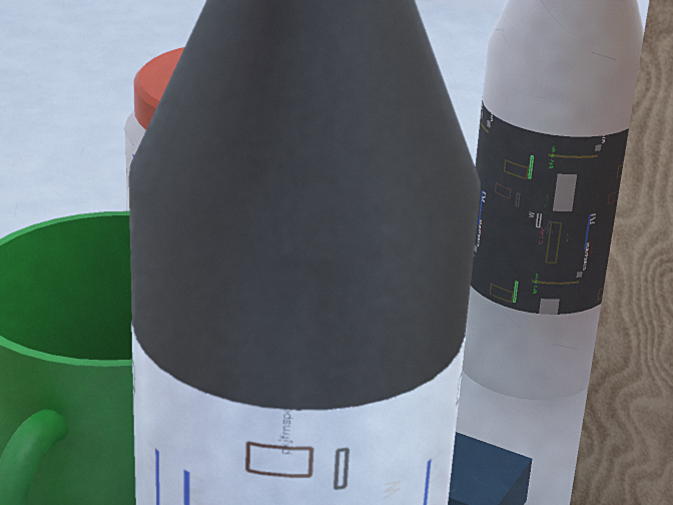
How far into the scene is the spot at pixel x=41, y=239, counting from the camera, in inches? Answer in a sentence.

From the lens, the spot at pixel x=41, y=239 is about 17.6 inches away.

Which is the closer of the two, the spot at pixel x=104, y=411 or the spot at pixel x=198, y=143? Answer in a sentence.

Looking at the spot at pixel x=104, y=411 and the spot at pixel x=198, y=143, what sits nearer the lens is the spot at pixel x=198, y=143.

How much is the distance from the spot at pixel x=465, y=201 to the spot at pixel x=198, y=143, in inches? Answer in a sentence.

Taking depth into account, the spot at pixel x=465, y=201 and the spot at pixel x=198, y=143 are 2.2 inches apart.

